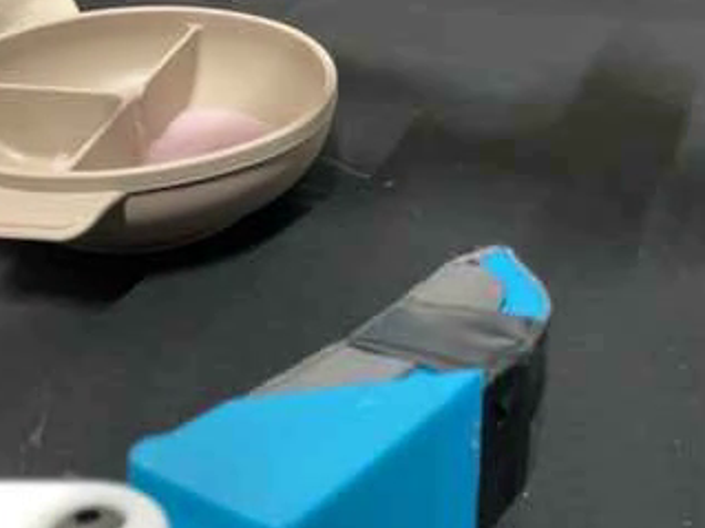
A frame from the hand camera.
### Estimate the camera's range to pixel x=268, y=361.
31.1 cm.

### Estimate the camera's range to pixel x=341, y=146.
42.6 cm.

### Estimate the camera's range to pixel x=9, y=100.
39.0 cm.

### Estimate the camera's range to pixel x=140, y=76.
44.3 cm.

